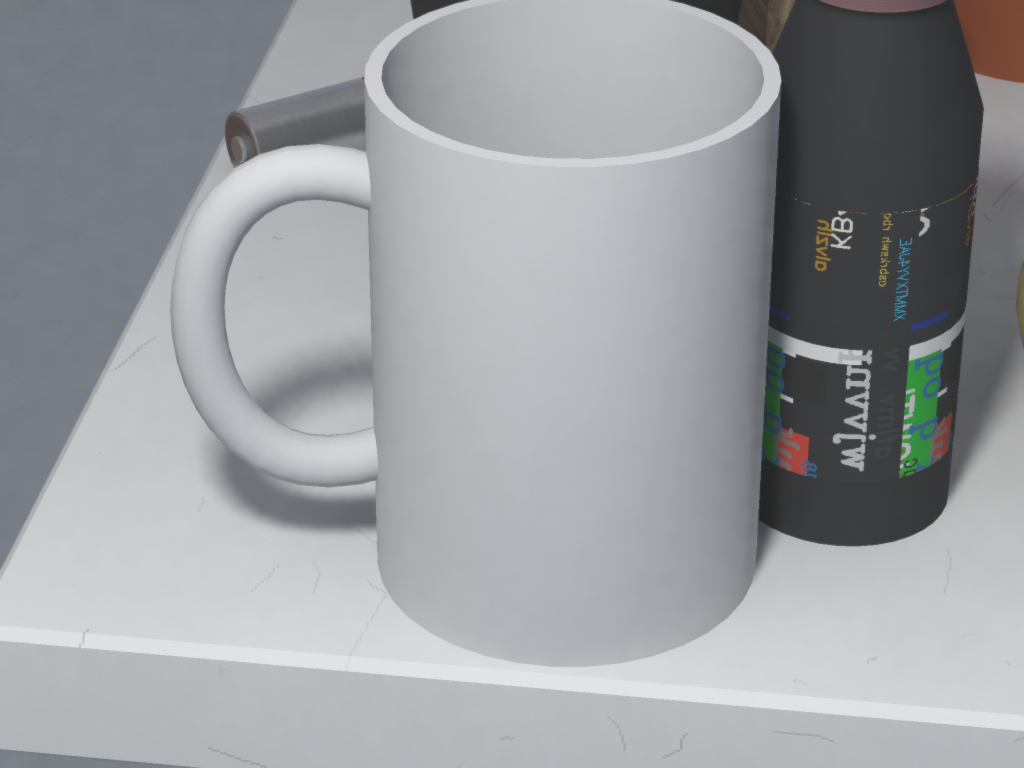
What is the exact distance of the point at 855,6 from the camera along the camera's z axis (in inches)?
20.74

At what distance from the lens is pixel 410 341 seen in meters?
0.524

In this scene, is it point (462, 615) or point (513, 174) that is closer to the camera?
point (513, 174)

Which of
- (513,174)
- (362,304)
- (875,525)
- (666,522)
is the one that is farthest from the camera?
(362,304)

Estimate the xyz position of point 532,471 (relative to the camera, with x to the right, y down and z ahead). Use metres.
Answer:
(0.004, 0.016, 0.523)

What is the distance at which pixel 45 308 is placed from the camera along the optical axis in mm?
2339

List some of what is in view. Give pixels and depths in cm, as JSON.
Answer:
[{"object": "mug", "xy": [538, 321], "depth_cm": 50.7}]

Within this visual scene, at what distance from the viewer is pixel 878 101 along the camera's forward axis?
53.2 cm

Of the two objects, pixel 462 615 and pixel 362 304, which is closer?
pixel 462 615

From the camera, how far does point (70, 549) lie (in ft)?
1.893

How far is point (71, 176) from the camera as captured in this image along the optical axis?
2535 millimetres

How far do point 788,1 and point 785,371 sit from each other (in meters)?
0.164

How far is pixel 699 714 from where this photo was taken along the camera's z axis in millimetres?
540

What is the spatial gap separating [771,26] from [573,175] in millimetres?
225

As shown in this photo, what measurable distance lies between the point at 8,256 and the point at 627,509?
193.7 cm

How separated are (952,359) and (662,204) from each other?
3.74 inches

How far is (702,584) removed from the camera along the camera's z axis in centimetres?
54.6

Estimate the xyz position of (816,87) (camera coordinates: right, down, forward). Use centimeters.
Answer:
(5.5, -5.4, 53.5)
